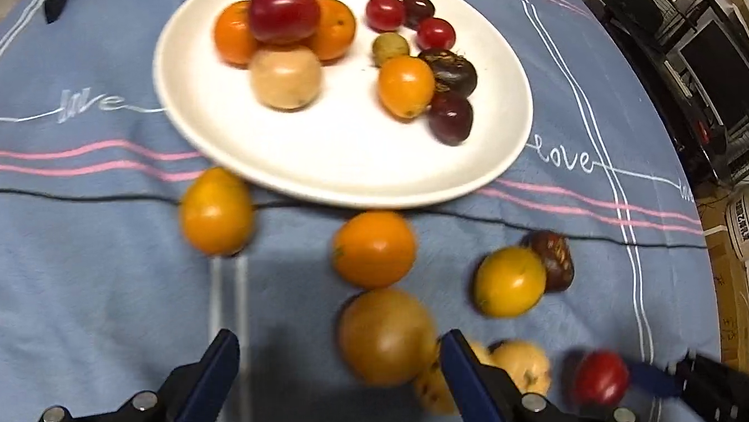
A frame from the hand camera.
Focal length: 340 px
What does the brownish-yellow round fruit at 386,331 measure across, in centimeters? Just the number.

4.3

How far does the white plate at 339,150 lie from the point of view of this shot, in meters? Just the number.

0.189

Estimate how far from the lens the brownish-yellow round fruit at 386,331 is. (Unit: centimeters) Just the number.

13.9

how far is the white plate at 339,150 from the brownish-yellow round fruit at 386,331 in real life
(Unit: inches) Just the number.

4.1

